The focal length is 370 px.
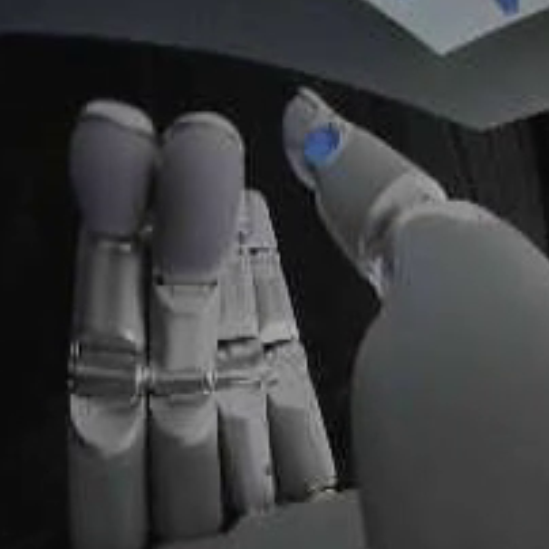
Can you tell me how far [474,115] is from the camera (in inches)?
22.02

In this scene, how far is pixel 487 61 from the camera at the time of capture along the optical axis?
0.352 metres

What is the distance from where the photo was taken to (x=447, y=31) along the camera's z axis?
0.277m

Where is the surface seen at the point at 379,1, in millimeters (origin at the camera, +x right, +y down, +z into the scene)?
(71, -161, 232)

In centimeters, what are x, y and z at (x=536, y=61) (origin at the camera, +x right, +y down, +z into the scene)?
(31.7, -22.0, 34.9)

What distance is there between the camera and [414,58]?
338 mm

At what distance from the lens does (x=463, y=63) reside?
0.358 meters

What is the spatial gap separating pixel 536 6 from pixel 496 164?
4.830ft

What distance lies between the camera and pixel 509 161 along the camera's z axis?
1.593 meters

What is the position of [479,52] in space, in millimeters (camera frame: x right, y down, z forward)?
(217, -199, 331)

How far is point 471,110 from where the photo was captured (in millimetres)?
529

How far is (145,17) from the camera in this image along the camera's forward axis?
0.218m

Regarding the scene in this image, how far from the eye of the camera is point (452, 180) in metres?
1.167
